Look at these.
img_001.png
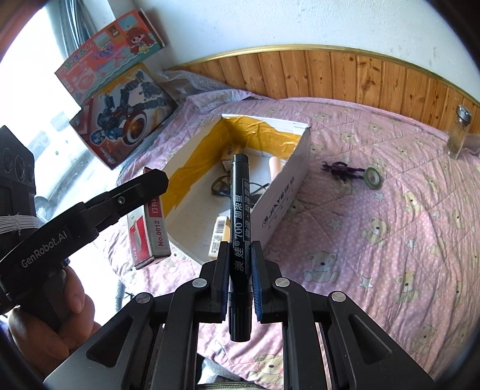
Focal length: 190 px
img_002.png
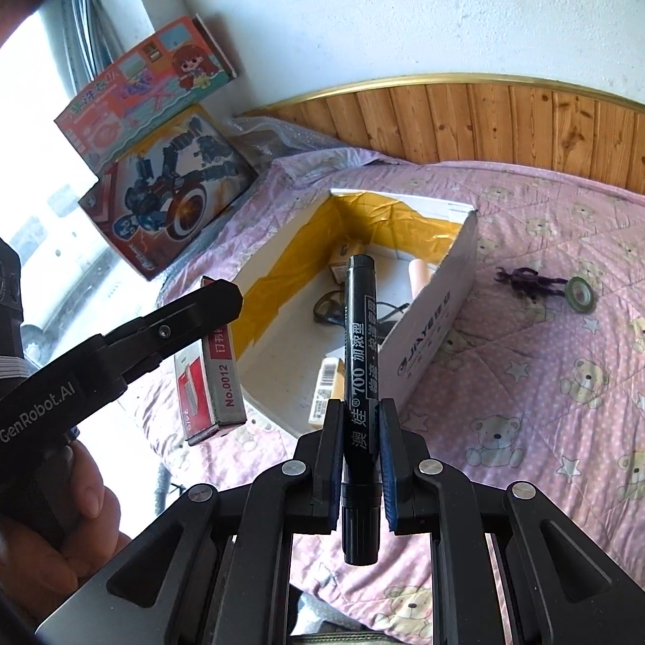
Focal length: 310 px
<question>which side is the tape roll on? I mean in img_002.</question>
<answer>right</answer>
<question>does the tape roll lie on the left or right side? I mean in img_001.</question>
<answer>right</answer>
